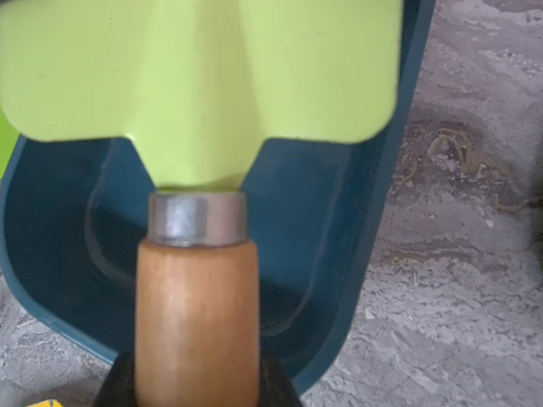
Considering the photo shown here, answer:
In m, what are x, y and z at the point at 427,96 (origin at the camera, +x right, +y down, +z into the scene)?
(0.081, -0.055, 0.238)

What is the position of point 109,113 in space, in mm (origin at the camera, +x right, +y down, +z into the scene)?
(-30, -15, 73)

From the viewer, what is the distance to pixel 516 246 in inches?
8.89

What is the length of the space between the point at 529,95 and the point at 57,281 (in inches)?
9.88

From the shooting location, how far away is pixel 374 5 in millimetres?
77

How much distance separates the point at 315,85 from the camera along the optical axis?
8.0cm

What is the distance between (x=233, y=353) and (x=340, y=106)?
46 millimetres

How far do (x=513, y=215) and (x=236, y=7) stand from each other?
198 millimetres

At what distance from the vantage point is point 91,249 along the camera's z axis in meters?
0.239

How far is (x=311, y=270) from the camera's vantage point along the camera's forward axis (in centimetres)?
23.0

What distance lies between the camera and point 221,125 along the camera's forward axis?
7.4 centimetres

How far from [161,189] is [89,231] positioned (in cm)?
18.8

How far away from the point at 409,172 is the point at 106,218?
0.560ft

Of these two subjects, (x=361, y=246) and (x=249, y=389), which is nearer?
(x=249, y=389)

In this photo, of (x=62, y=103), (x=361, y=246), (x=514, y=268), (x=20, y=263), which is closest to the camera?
(x=62, y=103)

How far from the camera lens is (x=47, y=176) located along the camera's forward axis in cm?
20.7

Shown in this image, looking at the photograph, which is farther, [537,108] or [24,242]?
[537,108]

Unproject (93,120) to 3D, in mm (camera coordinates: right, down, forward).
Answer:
(-33, -14, 73)

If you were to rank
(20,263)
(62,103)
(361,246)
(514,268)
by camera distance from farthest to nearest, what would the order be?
(514,268), (20,263), (361,246), (62,103)

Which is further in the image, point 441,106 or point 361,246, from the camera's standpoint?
point 441,106

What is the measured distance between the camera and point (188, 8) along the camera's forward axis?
0.069 m

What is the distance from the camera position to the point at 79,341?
174 mm

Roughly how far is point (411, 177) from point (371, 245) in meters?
0.081
